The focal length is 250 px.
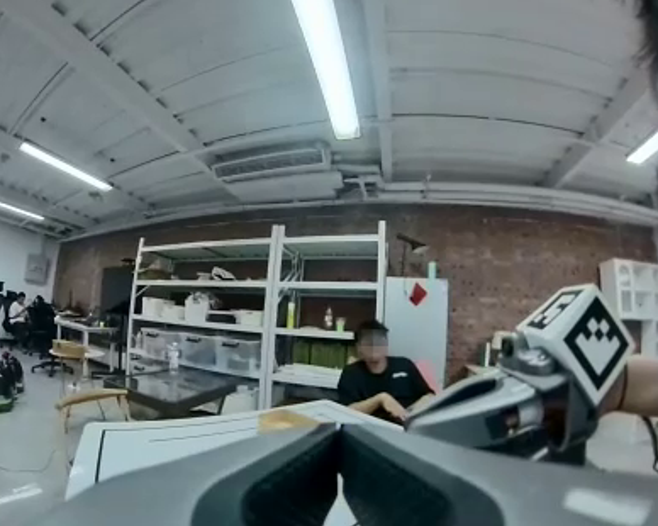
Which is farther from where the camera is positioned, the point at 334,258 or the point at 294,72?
the point at 334,258

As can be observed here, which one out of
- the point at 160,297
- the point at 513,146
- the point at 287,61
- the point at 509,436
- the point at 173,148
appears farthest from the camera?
the point at 160,297

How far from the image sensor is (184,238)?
3.687m

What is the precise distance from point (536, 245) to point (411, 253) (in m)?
1.546

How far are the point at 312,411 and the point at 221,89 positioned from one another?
2.480 meters

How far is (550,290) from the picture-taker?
2397mm

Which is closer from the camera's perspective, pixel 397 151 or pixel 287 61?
pixel 287 61

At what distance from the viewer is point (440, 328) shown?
2.000m

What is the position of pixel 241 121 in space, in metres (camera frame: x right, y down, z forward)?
(-0.850, -1.412, 2.346)

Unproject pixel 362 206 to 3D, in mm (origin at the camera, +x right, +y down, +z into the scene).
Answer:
(403, -705, 3137)

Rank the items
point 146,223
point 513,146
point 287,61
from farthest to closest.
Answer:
point 146,223 → point 513,146 → point 287,61

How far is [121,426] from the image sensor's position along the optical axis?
46.5cm

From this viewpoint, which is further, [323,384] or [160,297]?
[160,297]

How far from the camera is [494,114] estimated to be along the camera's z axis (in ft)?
6.474

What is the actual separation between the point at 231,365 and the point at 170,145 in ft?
8.353

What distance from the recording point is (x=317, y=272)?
119.92 inches

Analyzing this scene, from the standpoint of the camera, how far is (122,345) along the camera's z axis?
3.288 metres

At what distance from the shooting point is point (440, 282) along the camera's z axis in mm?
2094

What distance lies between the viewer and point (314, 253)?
2909mm

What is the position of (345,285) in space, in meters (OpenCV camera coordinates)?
(0.146, 0.205, 2.295)

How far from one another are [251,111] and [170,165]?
5.103 ft

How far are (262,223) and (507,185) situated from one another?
2.983 meters

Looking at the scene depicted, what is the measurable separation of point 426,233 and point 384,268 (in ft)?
3.364
